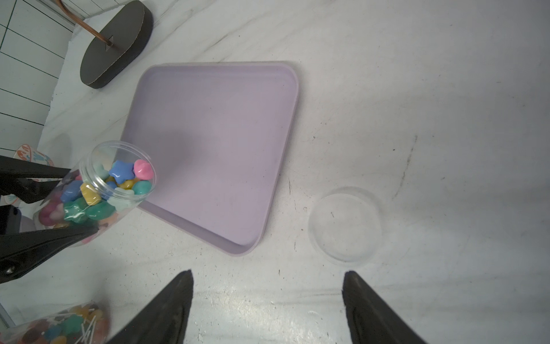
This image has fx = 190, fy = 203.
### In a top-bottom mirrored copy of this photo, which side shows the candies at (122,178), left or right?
left

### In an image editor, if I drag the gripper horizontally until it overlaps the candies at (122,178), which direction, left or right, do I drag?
left

